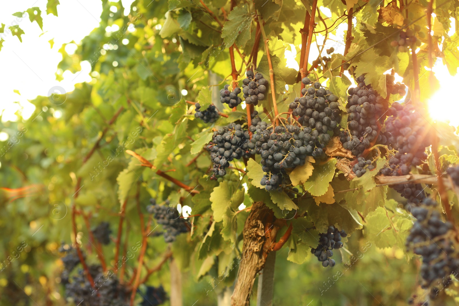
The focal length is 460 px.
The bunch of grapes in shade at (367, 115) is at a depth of 97.4 centimeters.
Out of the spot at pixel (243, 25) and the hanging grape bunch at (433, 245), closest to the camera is the hanging grape bunch at (433, 245).
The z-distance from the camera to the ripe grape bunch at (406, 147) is 84.5 centimeters.
